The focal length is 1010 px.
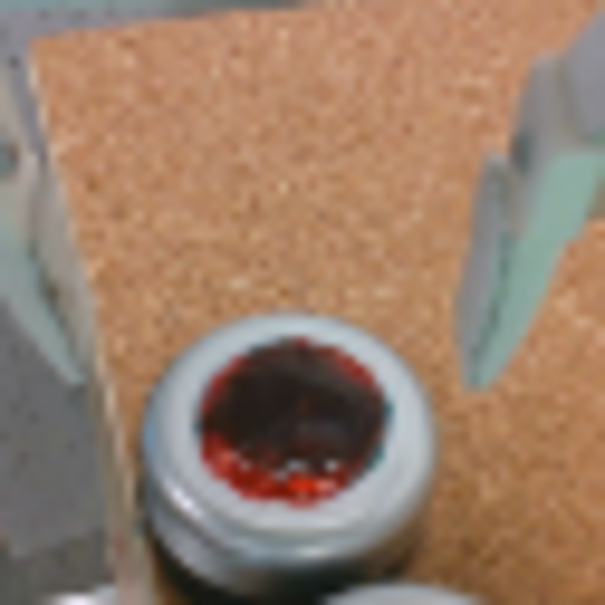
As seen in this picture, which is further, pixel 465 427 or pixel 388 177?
pixel 388 177

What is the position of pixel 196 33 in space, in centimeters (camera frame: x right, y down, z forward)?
(-4.0, -10.1, 38.4)

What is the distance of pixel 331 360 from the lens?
0.23 meters

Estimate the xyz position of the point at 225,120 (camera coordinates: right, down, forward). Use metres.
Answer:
(-0.027, -0.063, 0.352)

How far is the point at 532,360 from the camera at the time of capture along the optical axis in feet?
0.95

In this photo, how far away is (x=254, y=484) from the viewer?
21.3 centimetres

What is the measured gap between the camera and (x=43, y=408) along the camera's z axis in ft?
4.62

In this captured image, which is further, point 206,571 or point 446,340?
point 446,340

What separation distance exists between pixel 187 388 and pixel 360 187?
12.9 centimetres

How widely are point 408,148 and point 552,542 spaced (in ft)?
0.49

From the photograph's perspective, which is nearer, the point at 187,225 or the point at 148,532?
the point at 148,532

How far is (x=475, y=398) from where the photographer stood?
0.28m

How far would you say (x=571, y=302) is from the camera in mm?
306

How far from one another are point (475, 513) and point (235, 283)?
3.91 inches

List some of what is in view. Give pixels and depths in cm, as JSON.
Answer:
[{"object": "round red button", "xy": [283, 436], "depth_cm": 21.8}]

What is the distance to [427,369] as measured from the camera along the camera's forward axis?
0.937 ft

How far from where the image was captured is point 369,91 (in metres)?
0.37

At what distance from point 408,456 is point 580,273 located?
0.394 feet
